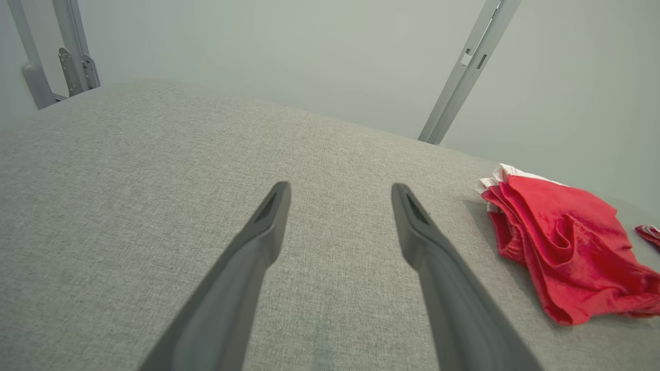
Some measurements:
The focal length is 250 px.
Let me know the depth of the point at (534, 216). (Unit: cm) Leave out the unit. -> 21.6
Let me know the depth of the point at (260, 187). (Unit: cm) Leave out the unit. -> 23.7
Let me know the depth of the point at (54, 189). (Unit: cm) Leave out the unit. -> 18.8
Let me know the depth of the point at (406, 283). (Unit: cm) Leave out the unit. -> 19.5
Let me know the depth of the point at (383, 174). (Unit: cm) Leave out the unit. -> 30.1
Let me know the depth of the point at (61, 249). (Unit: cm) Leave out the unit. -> 15.6
